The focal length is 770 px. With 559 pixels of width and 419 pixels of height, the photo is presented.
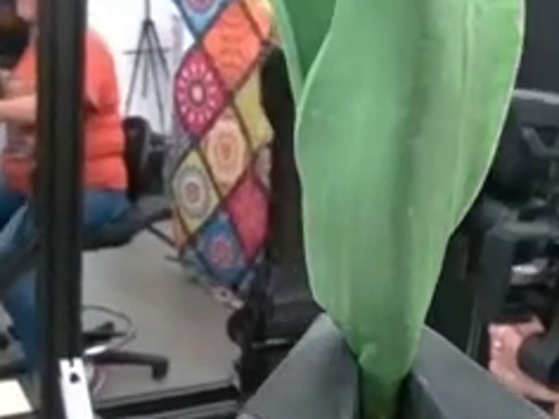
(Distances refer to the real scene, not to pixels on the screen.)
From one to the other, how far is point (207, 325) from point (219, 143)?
0.864 meters

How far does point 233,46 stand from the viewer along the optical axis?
3444mm

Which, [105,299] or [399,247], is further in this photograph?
[105,299]

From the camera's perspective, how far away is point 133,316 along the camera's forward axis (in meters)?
3.301

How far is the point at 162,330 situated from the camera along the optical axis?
3.184 m

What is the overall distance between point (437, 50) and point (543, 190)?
1.565 feet

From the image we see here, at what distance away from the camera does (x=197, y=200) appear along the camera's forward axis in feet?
12.428

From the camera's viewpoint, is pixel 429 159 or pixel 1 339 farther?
pixel 1 339

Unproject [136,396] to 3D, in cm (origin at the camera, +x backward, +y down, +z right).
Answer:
(-87.1, 21.2, -16.2)

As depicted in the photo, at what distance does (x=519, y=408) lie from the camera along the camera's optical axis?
75mm

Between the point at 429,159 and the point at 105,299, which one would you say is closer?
the point at 429,159

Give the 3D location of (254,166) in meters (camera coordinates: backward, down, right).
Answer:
(-3.389, -0.186, -0.106)

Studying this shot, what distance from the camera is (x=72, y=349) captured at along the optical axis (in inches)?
29.19

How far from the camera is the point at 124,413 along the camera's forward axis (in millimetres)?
836

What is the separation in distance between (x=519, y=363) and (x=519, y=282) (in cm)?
5.6

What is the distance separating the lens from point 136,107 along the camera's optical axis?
3.962 m

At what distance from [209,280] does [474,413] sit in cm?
373.5
